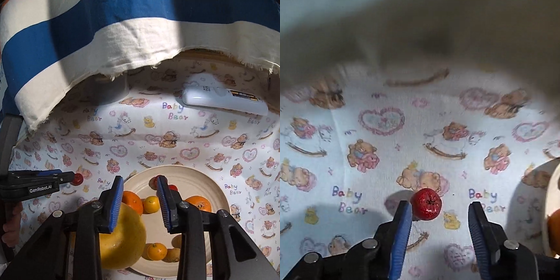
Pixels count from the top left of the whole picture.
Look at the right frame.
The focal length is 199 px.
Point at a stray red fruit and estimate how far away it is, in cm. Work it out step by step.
Pixel: (425, 203)
Edge pixels: (423, 188), (430, 220)
Apparent span = sqrt((430 - 423)^2 + (220 - 188)^2) = 33 px
Actual span: about 2.7 cm
Depth = focal length * actual span / apparent span = 199 * 2.7 / 33 = 16.3 cm
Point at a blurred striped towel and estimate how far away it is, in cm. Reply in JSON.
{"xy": [438, 13], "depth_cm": 8.4}
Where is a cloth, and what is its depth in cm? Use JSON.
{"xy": [361, 140], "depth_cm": 16.1}
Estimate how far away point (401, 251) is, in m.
0.086
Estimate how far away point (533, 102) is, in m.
0.135
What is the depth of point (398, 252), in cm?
8.3
